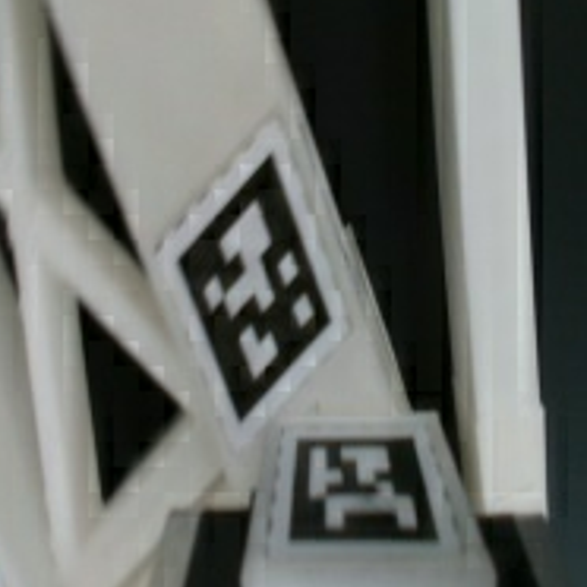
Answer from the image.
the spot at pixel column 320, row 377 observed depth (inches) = 3.6
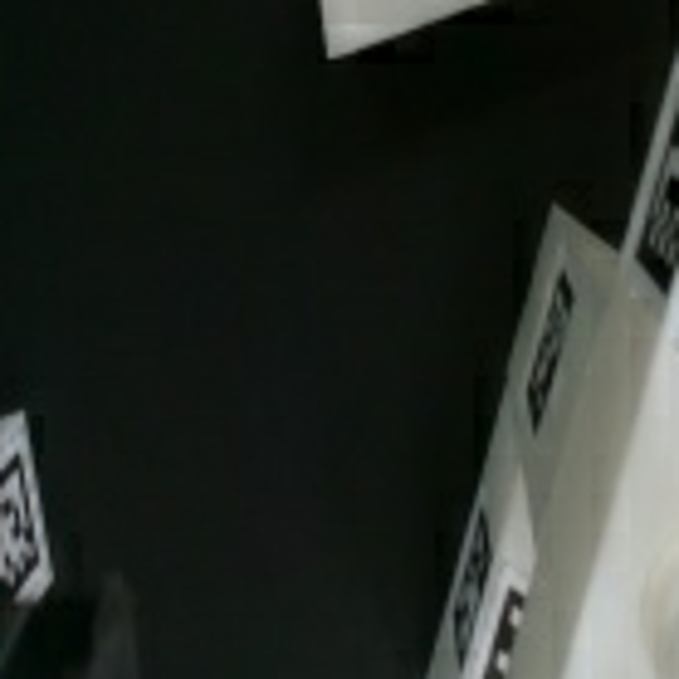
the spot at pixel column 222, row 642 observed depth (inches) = 9.4
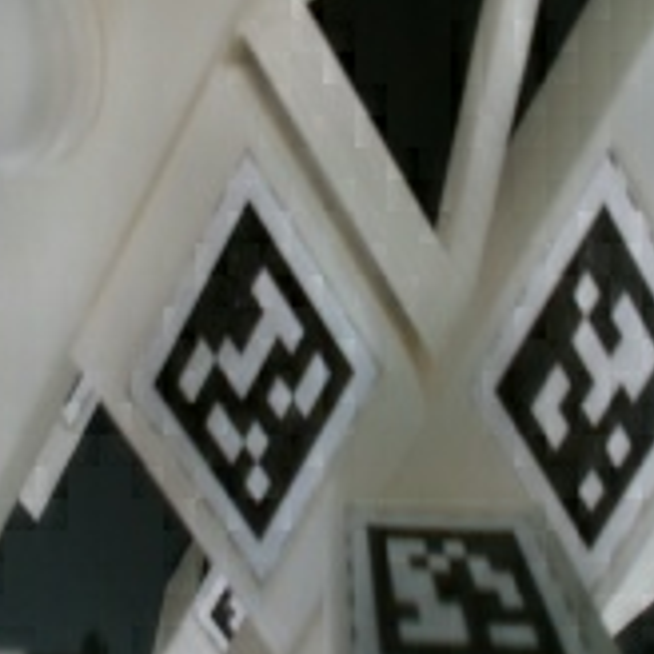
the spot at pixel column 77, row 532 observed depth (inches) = 7.5
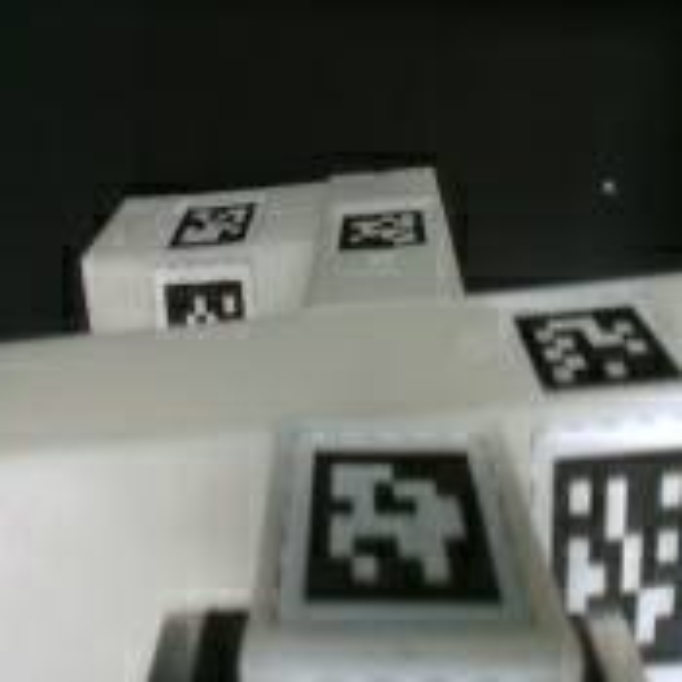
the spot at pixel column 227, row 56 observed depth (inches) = 6.9
